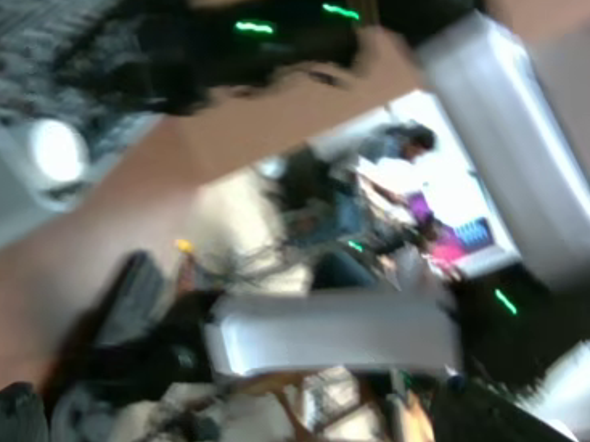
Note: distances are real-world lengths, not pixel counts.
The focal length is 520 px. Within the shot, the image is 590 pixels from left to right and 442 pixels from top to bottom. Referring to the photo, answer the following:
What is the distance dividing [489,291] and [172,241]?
1.666 feet

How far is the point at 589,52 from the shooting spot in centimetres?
352.8

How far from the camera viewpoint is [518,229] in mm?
355

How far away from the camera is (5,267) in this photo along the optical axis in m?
0.463

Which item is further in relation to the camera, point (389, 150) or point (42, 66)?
point (389, 150)

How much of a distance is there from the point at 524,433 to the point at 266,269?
2.883m

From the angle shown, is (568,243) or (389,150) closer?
(568,243)

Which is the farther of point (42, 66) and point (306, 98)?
point (306, 98)

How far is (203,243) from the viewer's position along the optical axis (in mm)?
2638

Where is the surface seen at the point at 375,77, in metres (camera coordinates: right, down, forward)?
(0.131, -0.239, 0.895)

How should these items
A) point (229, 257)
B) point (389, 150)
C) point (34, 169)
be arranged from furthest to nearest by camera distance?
point (389, 150), point (229, 257), point (34, 169)

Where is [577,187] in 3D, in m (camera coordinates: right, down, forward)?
(0.171, -0.021, 0.340)

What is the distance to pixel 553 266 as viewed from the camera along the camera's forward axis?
0.359 metres

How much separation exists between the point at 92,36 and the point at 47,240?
29.5 cm

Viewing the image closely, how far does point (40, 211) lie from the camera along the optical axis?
1.326 feet

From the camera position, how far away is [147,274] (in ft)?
2.140

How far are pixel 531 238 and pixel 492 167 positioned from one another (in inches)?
2.15

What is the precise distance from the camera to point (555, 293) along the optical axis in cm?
36.6

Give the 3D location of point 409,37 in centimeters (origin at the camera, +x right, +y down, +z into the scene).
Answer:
(6.8, -11.2, 32.9)

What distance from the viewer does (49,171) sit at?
0.417 meters

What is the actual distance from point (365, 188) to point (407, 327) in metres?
3.113

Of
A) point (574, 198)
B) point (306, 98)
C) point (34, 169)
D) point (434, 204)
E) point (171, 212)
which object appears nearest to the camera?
point (574, 198)

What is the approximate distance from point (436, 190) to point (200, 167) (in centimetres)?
254.7
